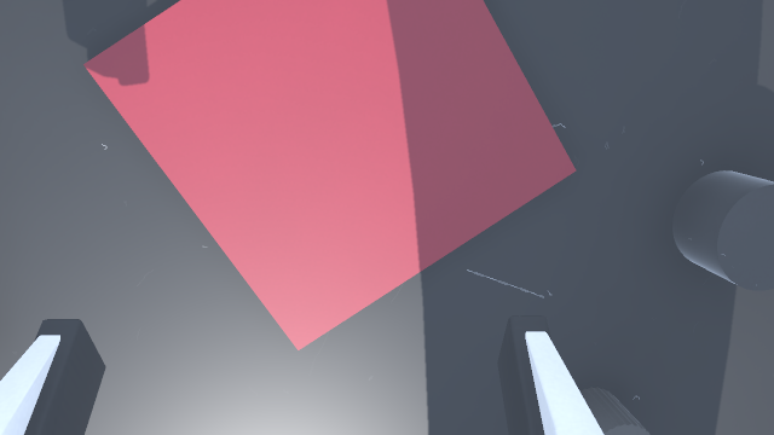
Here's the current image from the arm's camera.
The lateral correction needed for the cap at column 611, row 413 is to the right.
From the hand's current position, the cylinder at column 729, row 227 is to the right.
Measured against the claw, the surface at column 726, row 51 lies right.
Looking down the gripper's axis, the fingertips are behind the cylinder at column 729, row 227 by 4.7 cm.
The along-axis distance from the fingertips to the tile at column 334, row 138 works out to 6.5 cm.
